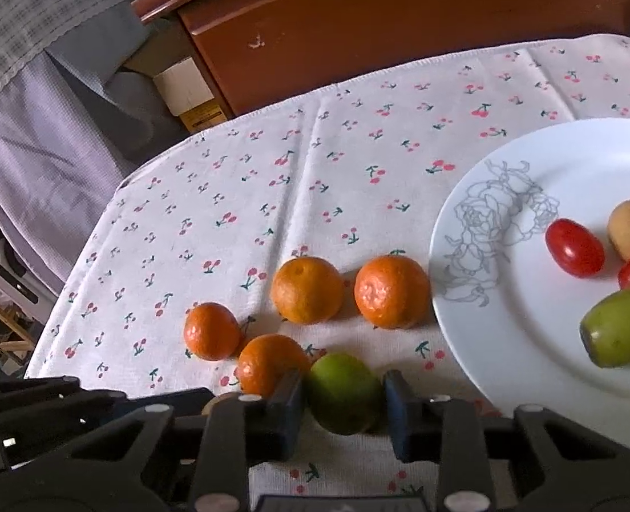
i need the depth for point column 106, row 138
Use millimetres.

It's 536 millimetres away.

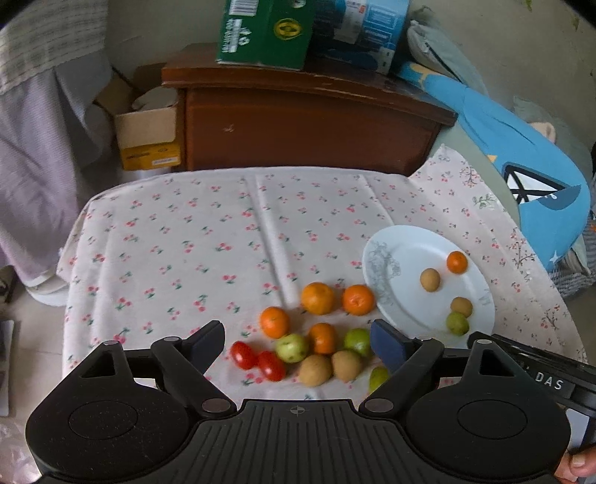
i need the depth for point column 324, row 391
Use millimetres.

It's 227 millimetres away.

